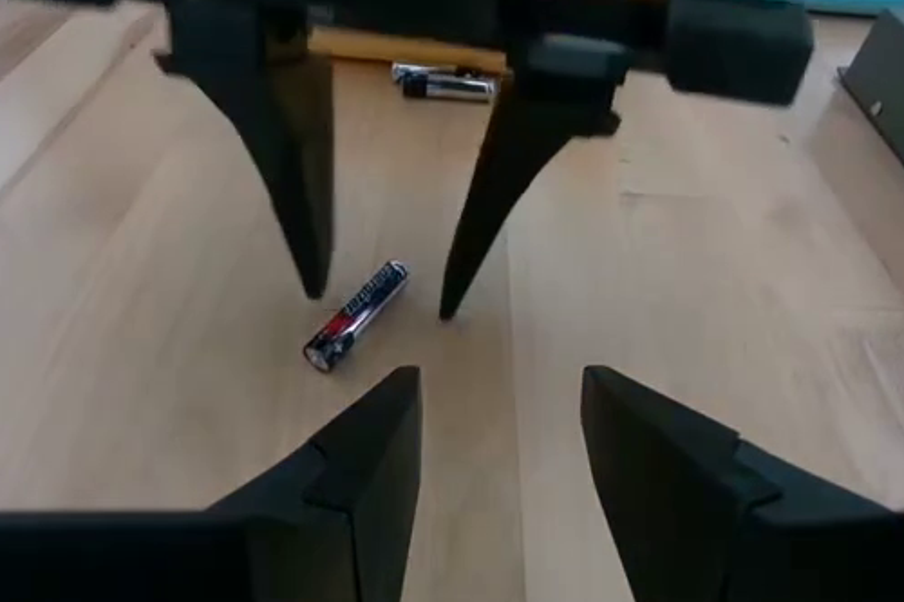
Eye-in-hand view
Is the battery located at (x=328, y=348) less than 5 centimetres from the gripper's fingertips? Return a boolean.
False
